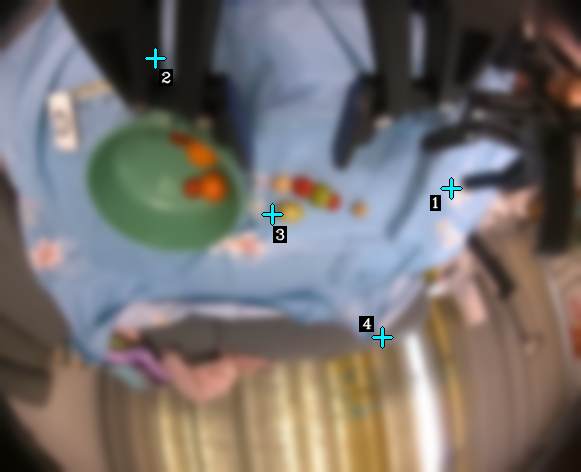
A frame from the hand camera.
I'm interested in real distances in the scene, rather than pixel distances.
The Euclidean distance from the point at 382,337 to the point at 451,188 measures five hundred forty-eight millimetres.
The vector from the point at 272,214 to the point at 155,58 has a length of three hundred thirteen millimetres.
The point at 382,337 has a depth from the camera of six hundred fifty-eight millimetres.
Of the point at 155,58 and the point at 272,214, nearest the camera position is the point at 155,58.
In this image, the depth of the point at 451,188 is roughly three hundred seventy-one millimetres.
